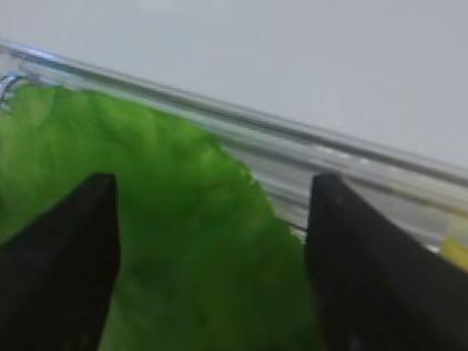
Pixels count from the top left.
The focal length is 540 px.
Specify the displacement of the fingertips to the bright green ruffled lettuce leaf, resolved along the gripper's left-right, up-down and forward-back axes.
Answer: Approximately 0.0 centimeters right, 2.4 centimeters down and 0.2 centimeters back.
